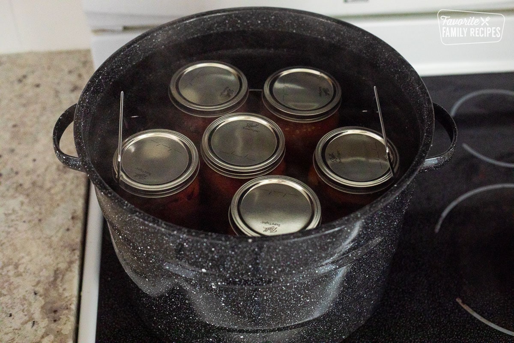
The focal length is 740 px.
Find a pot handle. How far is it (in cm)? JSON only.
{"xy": [452, 137], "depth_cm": 74.2}
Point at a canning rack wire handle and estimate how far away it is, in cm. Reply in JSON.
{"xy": [120, 138], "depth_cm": 77.4}
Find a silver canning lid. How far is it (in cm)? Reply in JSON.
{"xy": [274, 207], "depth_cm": 73.9}
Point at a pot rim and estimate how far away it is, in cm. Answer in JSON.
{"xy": [276, 238], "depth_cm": 63.1}
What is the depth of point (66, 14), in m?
1.07
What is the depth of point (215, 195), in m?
0.79
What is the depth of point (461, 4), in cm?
89.3
